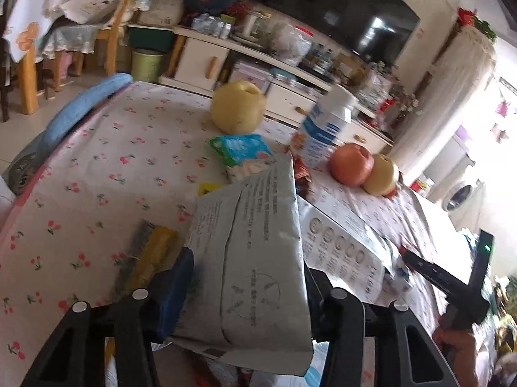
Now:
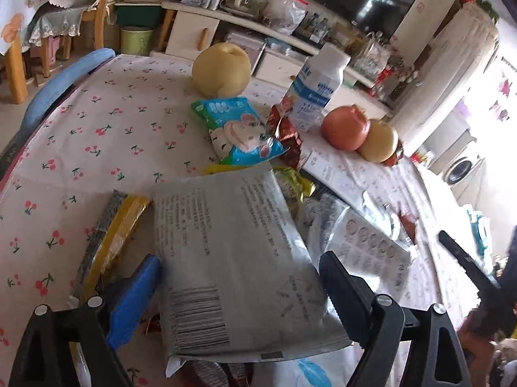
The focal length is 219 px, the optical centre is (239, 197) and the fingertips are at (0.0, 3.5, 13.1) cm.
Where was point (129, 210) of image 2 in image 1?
[159, 240]
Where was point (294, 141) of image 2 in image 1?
[305, 179]
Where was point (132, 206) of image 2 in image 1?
[161, 237]
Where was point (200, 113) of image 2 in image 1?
[218, 150]
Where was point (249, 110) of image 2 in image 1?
[264, 148]
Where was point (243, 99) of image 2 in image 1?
[257, 136]
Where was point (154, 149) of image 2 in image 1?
[177, 182]
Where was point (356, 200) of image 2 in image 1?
[359, 233]
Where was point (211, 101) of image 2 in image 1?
[228, 137]
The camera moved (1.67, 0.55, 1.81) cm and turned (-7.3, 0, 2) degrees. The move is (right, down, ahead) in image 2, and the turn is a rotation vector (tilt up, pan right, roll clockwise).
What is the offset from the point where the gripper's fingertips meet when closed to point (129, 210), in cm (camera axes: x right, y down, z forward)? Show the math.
Same point in image 1: (159, 240)
Lens distortion: too large to triangulate
Estimated depth ≈ 13.7 cm
Right of the camera ≈ -7.6 cm
Down from the camera ≈ 0.9 cm
From the fingertips = (right, down, depth) - fingertips = (-7.6, 0.9, 13.7) - (0.0, 3.5, 13.1) = (-7.6, -2.6, 0.6) cm
Between the fingers? no
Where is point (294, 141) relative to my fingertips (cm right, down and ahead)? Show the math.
Same point in image 1: (305, 179)
Lens distortion: small
Without the rotation = (305, 179) rotated by (7.3, 0, -2) degrees = (305, 148)
Shift in x = 305 - 294 = 11 px
Pixels from centre = 305 - 239 = 66 px
Depth = (focal length * move right - pixels from centre * move ahead) / shift = (219 * 1.67 - 66 * 1.81) / 11 = (365.73 - 119.46) / 11 = 246.27 / 11 = 22.4 cm
Right of the camera ≈ 5.9 cm
Down from the camera ≈ -6.0 cm
From the fingertips = (right, down, depth) - fingertips = (5.9, -6.0, 22.4) - (0.0, 3.5, 13.1) = (5.9, -9.5, 9.3) cm
Between the fingers? no
